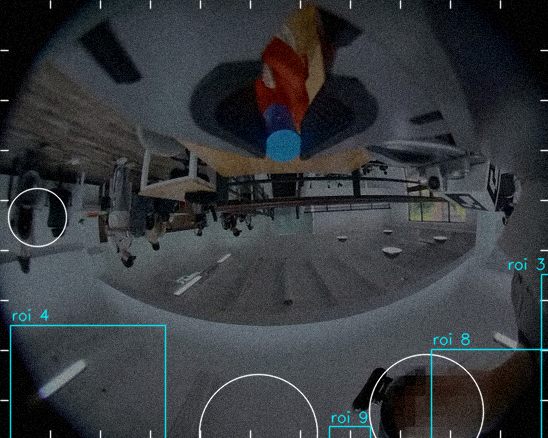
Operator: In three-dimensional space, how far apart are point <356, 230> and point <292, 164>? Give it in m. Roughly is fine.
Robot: roughly 6.6 m
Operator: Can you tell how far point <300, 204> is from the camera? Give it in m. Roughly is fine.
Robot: roughly 1.1 m
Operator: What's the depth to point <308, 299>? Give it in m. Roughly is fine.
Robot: roughly 3.3 m
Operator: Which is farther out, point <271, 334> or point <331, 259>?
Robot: point <331, 259>
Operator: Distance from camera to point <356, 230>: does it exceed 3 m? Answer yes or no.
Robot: yes
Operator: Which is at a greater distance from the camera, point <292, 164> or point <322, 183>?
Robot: point <322, 183>
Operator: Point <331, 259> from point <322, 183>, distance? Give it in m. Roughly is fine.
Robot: roughly 3.7 m
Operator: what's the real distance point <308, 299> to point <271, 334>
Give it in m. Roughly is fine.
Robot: roughly 2.7 m
